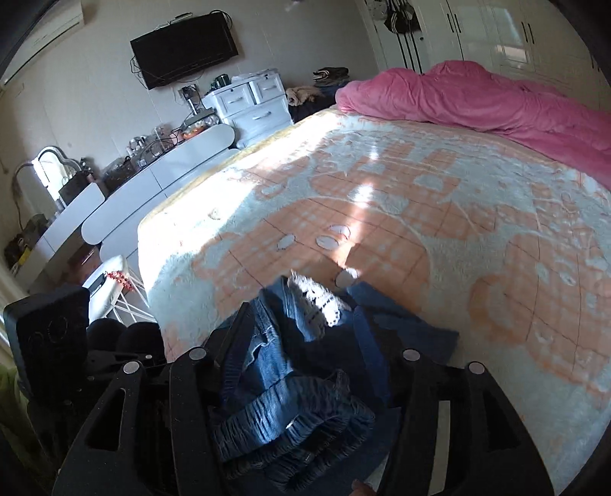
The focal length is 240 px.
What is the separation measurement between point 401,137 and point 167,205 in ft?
2.431

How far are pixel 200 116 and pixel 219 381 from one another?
1.674 meters

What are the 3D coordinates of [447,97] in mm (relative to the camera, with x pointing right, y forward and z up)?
(436, 493, 463)

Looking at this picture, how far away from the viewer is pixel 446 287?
207mm

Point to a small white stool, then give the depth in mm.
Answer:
(111, 282), 540 mm

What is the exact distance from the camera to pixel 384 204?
1.103 feet

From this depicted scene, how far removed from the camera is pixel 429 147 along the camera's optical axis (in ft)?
1.447

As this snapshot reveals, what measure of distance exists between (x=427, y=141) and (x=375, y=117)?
21.6 cm

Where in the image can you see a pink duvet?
(497,99)

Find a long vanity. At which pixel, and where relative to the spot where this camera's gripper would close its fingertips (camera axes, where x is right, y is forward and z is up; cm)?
[153, 179], offset (-89.6, 101.4, 45.8)

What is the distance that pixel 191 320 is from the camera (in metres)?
0.284

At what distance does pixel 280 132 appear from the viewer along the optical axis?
837mm

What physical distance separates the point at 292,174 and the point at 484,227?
0.397 meters

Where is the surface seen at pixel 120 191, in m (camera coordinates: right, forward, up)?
(-1.062, 1.018, 0.344)

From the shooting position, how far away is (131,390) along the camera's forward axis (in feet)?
0.163

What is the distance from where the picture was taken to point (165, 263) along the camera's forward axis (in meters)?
0.416

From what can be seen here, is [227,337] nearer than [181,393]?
No

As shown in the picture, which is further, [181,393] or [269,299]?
[269,299]

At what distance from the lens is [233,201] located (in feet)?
1.641

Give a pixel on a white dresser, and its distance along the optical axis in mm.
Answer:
(252, 99), 1397 mm

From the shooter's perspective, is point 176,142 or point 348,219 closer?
point 348,219
